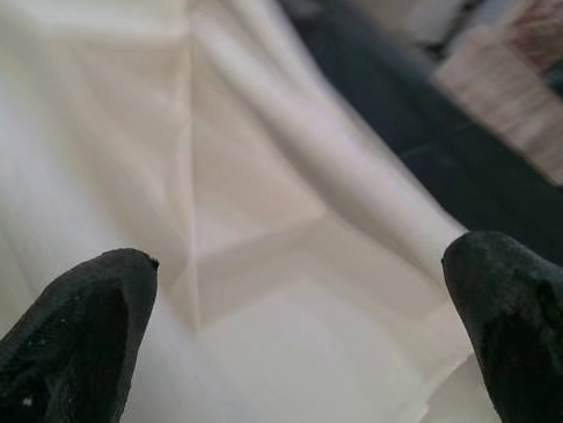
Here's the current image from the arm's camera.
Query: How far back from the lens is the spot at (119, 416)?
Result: I'd estimate 0.083m.
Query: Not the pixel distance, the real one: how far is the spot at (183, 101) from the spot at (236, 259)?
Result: 0.130m or so.
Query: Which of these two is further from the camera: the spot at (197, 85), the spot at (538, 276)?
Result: Probably the spot at (197, 85).
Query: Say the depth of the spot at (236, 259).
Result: 0.243m.
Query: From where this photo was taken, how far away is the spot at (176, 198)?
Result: It's about 0.242m away.
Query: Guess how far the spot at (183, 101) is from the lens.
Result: Somewhere near 0.316m.
